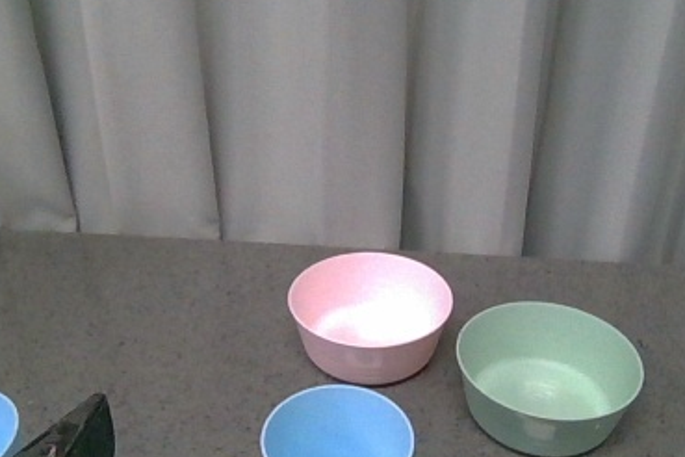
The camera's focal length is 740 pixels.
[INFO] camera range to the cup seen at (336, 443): 16.3 in.
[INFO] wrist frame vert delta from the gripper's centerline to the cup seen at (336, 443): Down by 9.1 in.
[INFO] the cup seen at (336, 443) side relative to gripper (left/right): Left.
